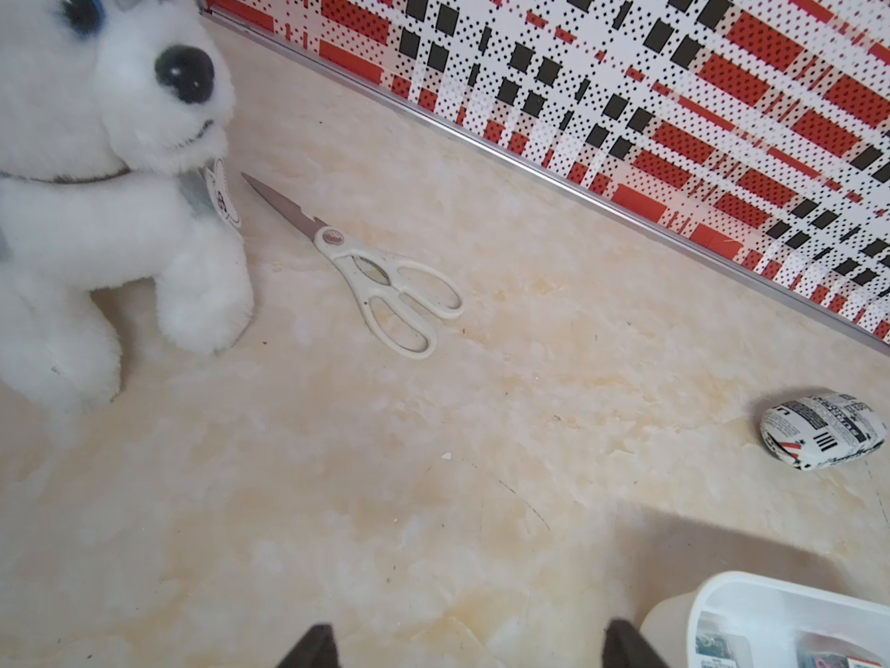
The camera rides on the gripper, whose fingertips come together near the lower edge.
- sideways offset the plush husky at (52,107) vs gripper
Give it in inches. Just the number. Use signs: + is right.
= -5
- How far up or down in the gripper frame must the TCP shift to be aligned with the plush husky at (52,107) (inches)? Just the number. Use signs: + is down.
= -4
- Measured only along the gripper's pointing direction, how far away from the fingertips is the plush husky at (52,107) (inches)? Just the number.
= 4
